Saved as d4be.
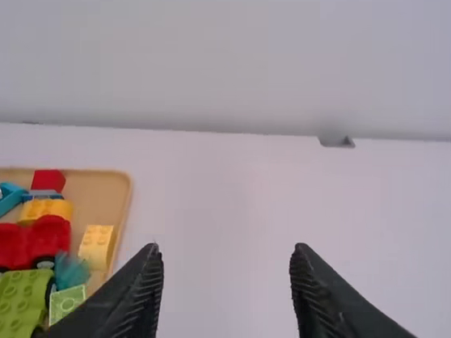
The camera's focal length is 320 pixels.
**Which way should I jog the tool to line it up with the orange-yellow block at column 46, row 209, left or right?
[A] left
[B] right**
[A] left

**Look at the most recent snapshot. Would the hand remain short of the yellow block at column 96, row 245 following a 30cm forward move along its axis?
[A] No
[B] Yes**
[A] No

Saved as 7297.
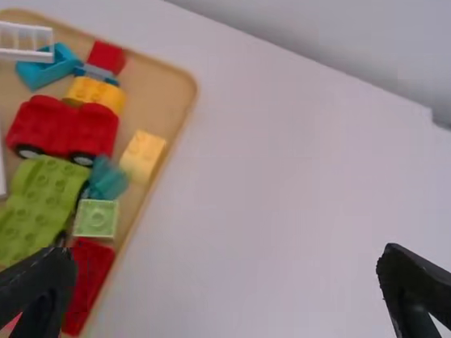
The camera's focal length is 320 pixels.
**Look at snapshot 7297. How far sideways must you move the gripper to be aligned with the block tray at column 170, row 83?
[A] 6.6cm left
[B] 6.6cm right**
[A] 6.6cm left

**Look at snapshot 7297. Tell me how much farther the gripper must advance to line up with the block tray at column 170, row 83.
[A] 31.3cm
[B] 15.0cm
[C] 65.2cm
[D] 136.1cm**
[A] 31.3cm

